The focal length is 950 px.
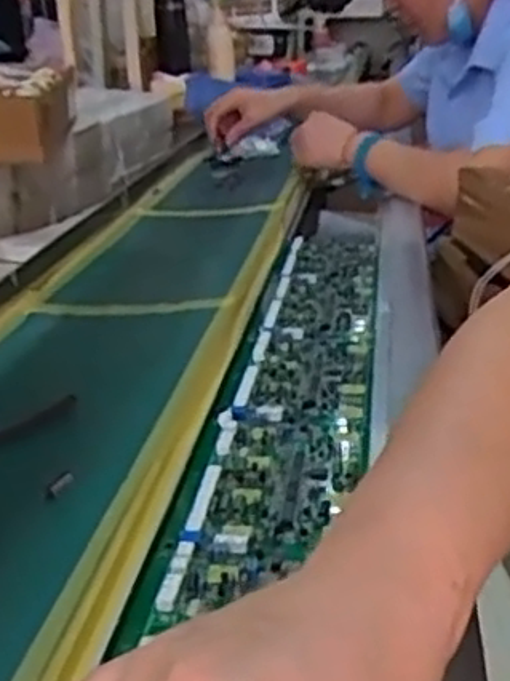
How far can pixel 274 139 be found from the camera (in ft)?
5.157

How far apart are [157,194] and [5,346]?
551mm

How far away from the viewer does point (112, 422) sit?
22.21 inches

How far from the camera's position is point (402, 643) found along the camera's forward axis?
243 millimetres

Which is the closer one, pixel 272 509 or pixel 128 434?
pixel 272 509

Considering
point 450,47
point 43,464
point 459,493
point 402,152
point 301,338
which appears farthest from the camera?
point 450,47

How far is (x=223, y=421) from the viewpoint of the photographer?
22.43 inches

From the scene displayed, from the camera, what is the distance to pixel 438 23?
4.174 ft

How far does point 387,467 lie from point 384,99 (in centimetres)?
129.5

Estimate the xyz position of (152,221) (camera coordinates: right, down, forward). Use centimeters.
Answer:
(-11.3, -12.8, 109.3)

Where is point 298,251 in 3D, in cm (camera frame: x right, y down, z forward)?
(4.3, -8.4, 95.7)

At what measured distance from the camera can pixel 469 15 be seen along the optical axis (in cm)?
127.9

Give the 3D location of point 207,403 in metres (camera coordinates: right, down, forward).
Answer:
(-0.030, 0.040, 0.594)

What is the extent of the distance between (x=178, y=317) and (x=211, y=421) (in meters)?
0.189

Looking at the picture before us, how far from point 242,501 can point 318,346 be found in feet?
0.804

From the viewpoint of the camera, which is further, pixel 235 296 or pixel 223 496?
pixel 235 296

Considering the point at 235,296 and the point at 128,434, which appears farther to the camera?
the point at 235,296

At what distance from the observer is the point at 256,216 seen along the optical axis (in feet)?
3.613

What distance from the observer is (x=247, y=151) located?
5.015 ft

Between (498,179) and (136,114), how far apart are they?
0.891 metres

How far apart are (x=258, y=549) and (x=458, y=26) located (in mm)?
1004

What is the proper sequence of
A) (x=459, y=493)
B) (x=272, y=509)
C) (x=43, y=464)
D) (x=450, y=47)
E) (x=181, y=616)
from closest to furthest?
(x=459, y=493), (x=181, y=616), (x=272, y=509), (x=43, y=464), (x=450, y=47)

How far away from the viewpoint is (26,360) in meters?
0.660
